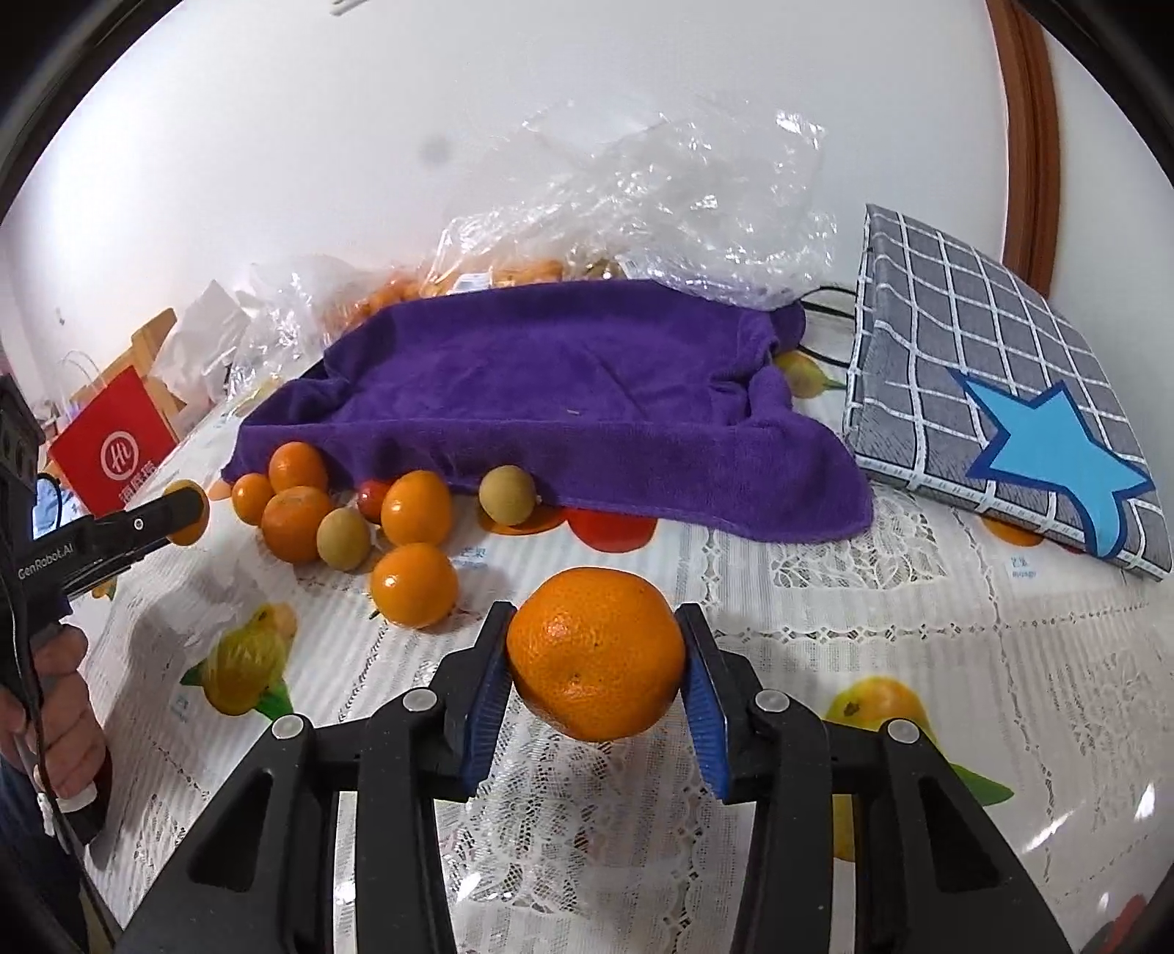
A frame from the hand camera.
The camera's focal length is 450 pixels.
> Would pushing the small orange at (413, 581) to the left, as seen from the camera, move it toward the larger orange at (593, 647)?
No.
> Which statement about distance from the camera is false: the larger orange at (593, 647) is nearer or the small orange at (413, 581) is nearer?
The small orange is nearer.
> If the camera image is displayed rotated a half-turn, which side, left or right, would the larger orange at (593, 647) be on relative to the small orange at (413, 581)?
Left.
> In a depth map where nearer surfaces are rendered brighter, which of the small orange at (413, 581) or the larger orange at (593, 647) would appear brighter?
The larger orange.
